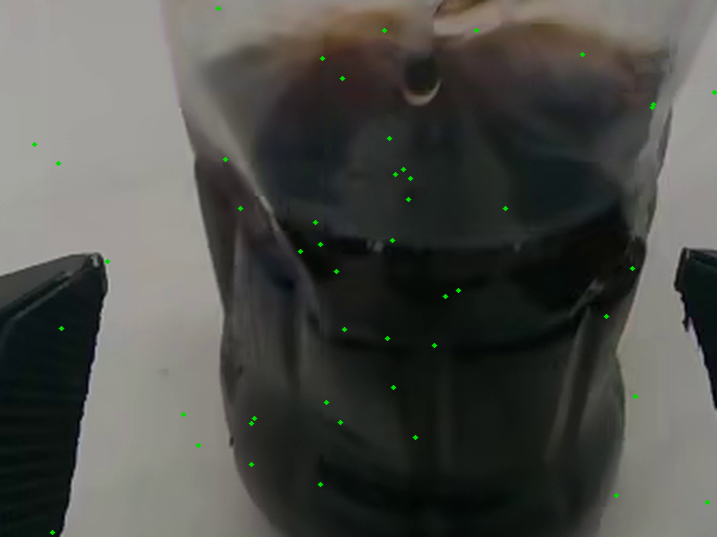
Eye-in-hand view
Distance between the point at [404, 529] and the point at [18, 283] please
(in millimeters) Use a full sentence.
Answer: The straight-line distance between the point at [404, 529] and the point at [18, 283] is 57 mm.
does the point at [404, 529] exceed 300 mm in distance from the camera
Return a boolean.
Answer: false
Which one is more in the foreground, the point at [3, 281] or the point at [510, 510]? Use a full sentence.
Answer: Between the point at [510, 510] and the point at [3, 281], the nearer to the camera turns out to be the point at [3, 281].
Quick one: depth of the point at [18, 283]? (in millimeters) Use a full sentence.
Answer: The point at [18, 283] has a depth from the camera of 85 mm.
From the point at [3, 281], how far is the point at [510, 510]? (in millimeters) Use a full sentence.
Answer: Between the point at [3, 281] and the point at [510, 510], the distance is 69 mm.
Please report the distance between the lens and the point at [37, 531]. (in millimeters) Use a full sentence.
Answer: The camera's distance to the point at [37, 531] comes out to 79 mm.
